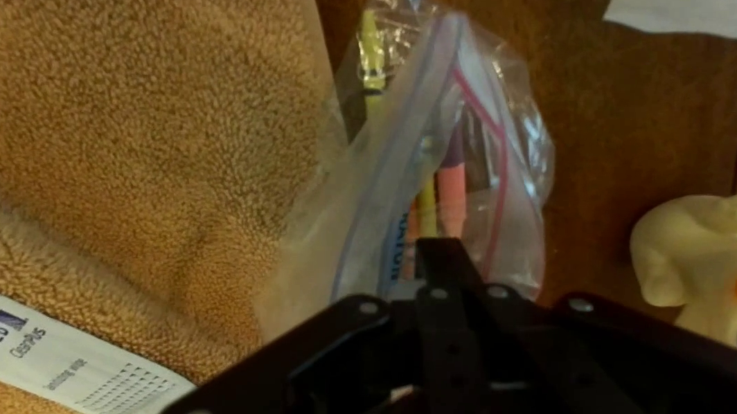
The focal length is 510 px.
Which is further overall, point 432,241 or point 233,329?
point 233,329

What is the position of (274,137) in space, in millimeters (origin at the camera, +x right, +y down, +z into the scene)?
(-34, -25, 181)

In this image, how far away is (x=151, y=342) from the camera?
0.184 m

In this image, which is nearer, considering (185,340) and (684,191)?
(185,340)

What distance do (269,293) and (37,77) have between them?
0.365 ft

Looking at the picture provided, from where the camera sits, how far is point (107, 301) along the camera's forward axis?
0.573 ft

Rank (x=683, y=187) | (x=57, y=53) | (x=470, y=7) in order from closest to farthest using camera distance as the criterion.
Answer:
(x=57, y=53) < (x=470, y=7) < (x=683, y=187)

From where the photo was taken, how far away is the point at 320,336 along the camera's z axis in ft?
0.355

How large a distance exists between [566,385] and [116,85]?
0.157m

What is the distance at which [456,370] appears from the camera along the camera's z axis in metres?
0.092

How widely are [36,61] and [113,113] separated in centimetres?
2.7

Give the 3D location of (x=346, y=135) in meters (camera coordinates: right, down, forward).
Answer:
(-0.008, -0.027, 0.187)

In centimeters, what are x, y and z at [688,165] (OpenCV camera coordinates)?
(13.6, -1.8, 22.1)

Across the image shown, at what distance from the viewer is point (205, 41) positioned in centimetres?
16.4

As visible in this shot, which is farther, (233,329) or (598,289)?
(598,289)

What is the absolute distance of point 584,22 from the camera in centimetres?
18.9

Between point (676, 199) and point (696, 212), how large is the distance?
0.055ft

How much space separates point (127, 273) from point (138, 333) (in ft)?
0.085

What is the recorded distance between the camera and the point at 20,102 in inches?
6.39

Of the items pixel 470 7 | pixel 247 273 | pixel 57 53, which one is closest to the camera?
pixel 57 53

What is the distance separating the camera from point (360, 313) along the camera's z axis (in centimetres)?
11.7

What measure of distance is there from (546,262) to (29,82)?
0.212 metres

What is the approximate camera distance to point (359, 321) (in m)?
0.114
